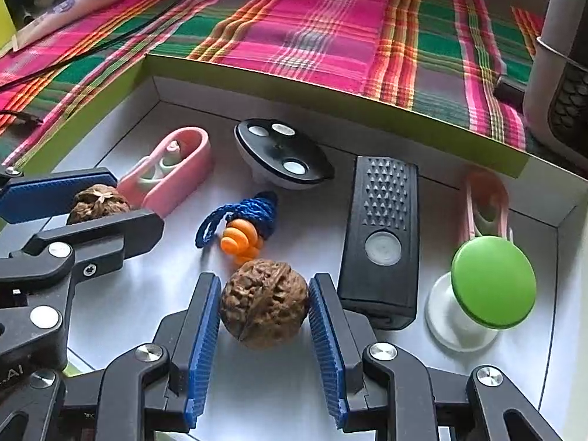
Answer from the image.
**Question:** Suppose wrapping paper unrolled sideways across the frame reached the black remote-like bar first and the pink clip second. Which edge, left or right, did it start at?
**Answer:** right

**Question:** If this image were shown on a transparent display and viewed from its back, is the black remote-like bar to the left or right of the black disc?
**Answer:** left

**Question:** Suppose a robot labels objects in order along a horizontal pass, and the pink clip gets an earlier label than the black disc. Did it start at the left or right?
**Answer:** left

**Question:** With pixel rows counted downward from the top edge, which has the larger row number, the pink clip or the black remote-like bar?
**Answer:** the black remote-like bar

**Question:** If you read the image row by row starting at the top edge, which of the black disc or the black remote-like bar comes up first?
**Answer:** the black disc

